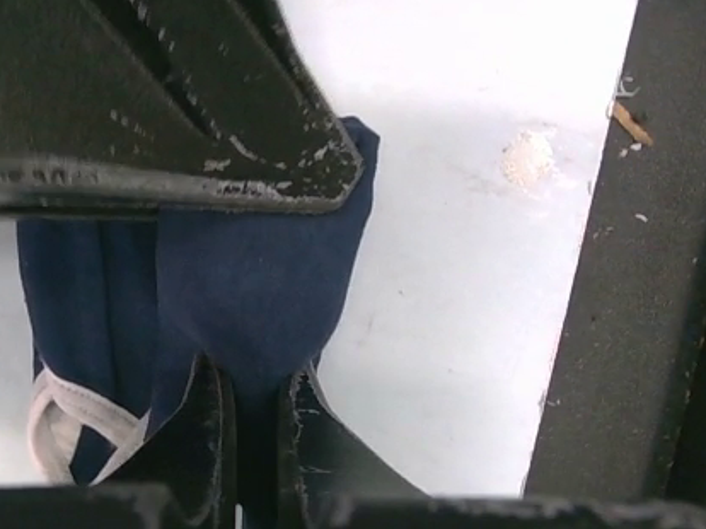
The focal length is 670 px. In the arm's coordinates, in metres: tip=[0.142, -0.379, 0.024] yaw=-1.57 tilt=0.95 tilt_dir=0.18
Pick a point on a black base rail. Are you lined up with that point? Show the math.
Black base rail: pixel (674, 219)
Going straight down, the gripper lands at: (277, 366)
Offset right in the picture ≈ 0.093 m
Offset up in the picture ≈ 0.035 m
Picture right, in the arm's axes = (cos(yaw), sin(yaw)) = (cos(-1.57), sin(-1.57)) = (0.001, -1.000)
Picture up, in the arm's axes = (-sin(yaw), cos(yaw)) = (1.000, 0.001)
Move = offset right · picture right + offset up · picture up = 0.093 · (0.001, -1.000) + 0.035 · (1.000, 0.001) = (0.035, -0.093) m
New position = tip + move = (0.142, -0.379) + (0.035, -0.093) = (0.177, -0.472) m
Length of the move = √(0.035² + (-0.093)²) = 0.099 m
Lined up (within 0.02 m)? 0.099 ≥ 0.02, so no
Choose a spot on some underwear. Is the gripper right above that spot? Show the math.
Underwear: pixel (256, 261)
Going straight down, the gripper lands at: (277, 366)
Offset right in the picture ≈ 0.005 m (as if seen from straight overhead; perspective puts the point's pixel left of the landing spot)
Offset up in the picture ≈ 0.022 m
Picture right, in the arm's axes = (cos(yaw), sin(yaw)) = (cos(-1.57), sin(-1.57)) = (0.001, -1.000)
Picture up, in the arm's axes = (-sin(yaw), cos(yaw)) = (1.000, 0.001)
Move = offset right · picture right + offset up · picture up = 0.005 · (0.001, -1.000) + 0.022 · (1.000, 0.001) = (0.022, -0.005) m
New position = tip + move = (0.142, -0.379) + (0.022, -0.005) = (0.164, -0.384) m
Length of the move = √(0.022² + (-0.005)²) = 0.023 m
Lined up (within 0.02 m)? 0.023 ≥ 0.02, so no
